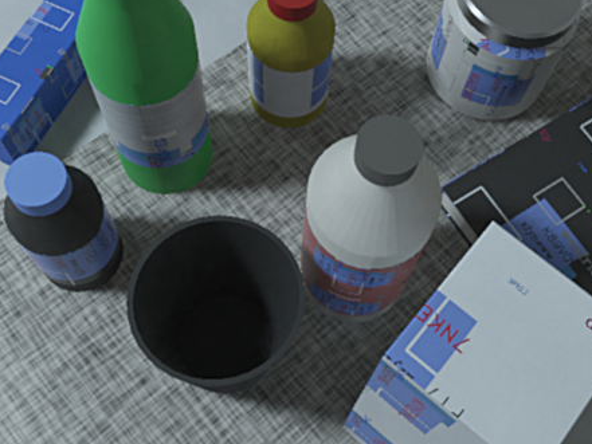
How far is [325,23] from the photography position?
0.48 meters

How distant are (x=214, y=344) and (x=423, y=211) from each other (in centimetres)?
17.3

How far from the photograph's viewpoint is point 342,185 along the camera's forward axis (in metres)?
0.38

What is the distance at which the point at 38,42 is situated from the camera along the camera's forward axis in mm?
525

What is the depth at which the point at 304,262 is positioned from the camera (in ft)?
1.55

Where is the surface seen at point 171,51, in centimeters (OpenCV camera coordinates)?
(-6.2, -8.5, 40.1)

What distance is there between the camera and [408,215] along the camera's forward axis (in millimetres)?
379

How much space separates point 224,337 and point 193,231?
93 millimetres

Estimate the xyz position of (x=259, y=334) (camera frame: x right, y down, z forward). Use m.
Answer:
(-0.022, 0.069, 0.495)

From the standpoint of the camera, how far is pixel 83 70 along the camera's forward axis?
0.56m

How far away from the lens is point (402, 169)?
1.143 feet

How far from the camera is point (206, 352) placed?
0.49m

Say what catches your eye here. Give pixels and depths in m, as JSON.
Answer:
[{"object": "bottle", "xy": [368, 219], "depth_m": 0.377}, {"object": "box", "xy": [487, 376], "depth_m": 0.298}]

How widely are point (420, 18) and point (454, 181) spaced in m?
0.15
